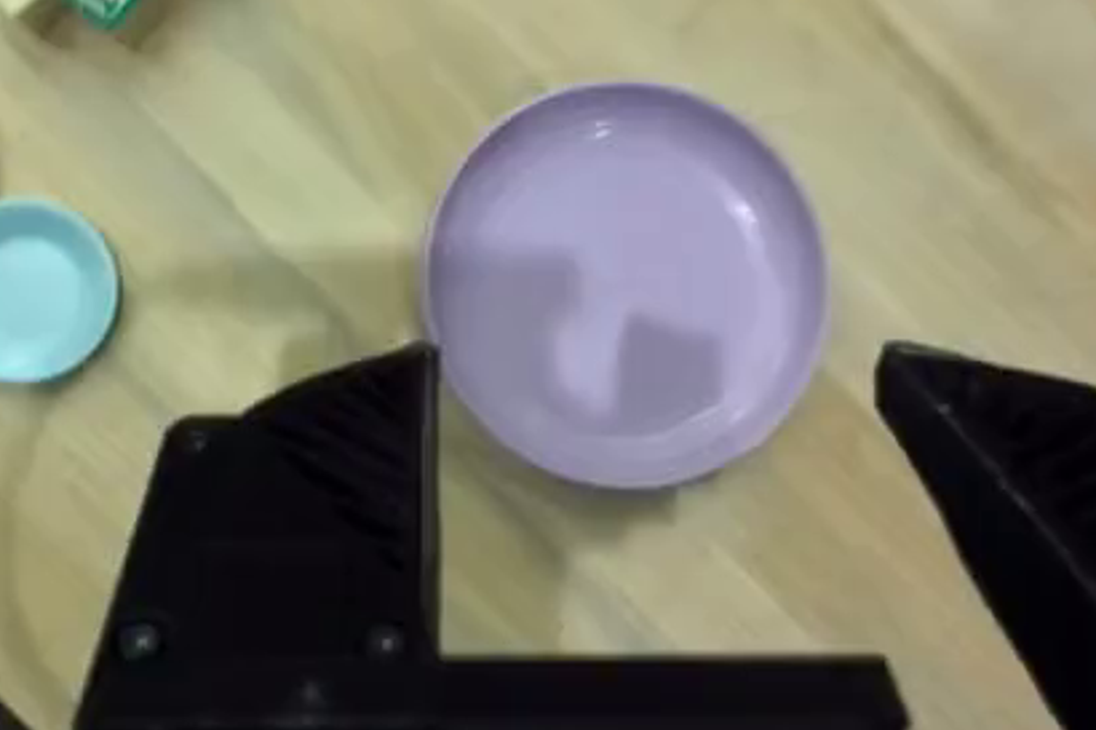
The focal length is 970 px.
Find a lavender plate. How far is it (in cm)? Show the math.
Location: (621, 258)
Edges: (624, 84), (624, 488)
Size in pixels = 488 - 84 = 404 px
Real size ≈ 18.4 cm
Depth = focal length * real size / size in pixels = 970 * 18.4 / 404 = 44.2 cm
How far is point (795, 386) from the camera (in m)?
0.430
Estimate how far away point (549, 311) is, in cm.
44.7
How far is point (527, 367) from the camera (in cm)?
44.4
